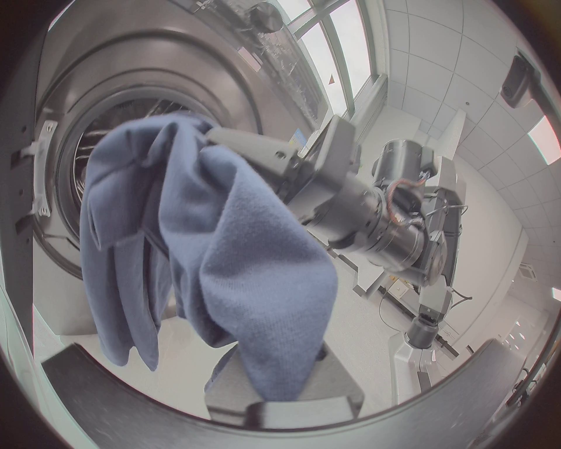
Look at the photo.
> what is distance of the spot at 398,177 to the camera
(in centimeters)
11.5 cm.
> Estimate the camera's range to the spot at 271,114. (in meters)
0.256 m.
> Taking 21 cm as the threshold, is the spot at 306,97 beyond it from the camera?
Yes.
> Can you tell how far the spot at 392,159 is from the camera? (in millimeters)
121 mm.
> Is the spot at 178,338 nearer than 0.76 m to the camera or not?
Yes.
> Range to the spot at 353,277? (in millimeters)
2038 mm.
